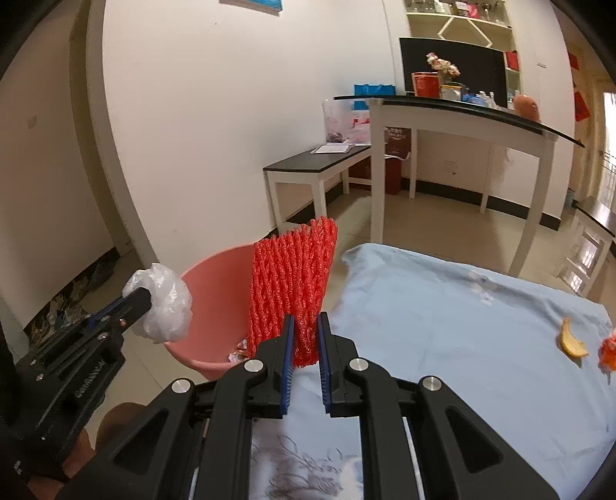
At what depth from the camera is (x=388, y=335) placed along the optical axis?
0.252 metres

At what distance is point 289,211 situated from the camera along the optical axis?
1388 millimetres

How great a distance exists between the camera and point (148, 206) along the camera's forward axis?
2.192 feet

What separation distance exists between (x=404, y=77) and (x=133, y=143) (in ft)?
5.241

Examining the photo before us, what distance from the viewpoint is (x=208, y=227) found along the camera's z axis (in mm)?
919

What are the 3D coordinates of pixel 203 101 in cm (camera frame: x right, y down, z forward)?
(-39.7, -61.3, 69.8)

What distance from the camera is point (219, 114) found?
2.574 feet

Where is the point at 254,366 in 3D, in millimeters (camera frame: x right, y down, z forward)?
(-19, 39, 79)

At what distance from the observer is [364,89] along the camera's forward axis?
4.779 ft

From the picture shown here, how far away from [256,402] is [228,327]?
1.261ft

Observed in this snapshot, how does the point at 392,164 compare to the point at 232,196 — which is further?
the point at 392,164

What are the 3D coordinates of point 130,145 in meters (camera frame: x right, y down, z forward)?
(-0.563, -0.369, 0.538)

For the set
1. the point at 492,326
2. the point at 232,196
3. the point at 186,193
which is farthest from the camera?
the point at 232,196

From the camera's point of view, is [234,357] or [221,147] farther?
[221,147]

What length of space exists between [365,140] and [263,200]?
877mm

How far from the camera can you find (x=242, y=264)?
15.41 inches

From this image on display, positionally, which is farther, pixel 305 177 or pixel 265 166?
pixel 265 166

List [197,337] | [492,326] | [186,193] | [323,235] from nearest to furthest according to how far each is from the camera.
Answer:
[323,235] < [492,326] < [197,337] < [186,193]

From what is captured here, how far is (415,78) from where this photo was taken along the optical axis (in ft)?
3.546

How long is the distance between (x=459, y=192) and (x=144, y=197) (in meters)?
2.052

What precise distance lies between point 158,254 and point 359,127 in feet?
5.090

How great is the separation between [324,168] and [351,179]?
0.988 m

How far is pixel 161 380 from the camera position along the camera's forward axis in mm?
702
